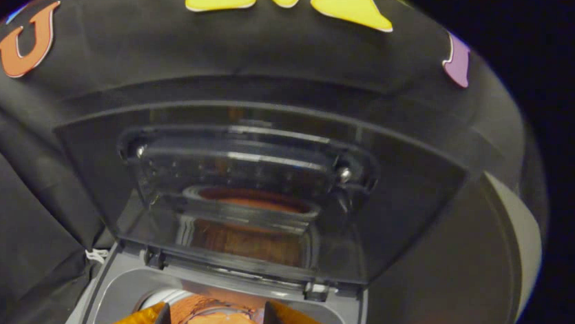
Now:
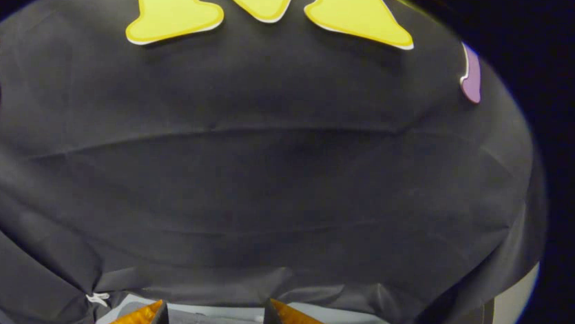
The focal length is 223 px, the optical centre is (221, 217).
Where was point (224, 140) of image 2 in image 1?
[246, 83]
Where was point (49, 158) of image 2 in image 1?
[89, 95]
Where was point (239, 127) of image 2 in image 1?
[258, 74]
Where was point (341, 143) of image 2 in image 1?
[335, 93]
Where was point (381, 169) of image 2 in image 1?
[370, 119]
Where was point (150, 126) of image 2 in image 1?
[189, 69]
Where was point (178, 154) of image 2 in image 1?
[207, 91]
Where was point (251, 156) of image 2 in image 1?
[265, 96]
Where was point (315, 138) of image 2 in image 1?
[315, 87]
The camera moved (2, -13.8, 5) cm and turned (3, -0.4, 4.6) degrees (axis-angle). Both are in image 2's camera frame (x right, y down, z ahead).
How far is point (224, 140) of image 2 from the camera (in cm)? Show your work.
Match in image 1: (246, 83)
Lens distortion: too large to triangulate
Depth ≈ 28.9 cm
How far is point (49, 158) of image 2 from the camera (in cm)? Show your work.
Match in image 1: (89, 95)
Lens distortion: too large to triangulate
Depth ≈ 32.5 cm
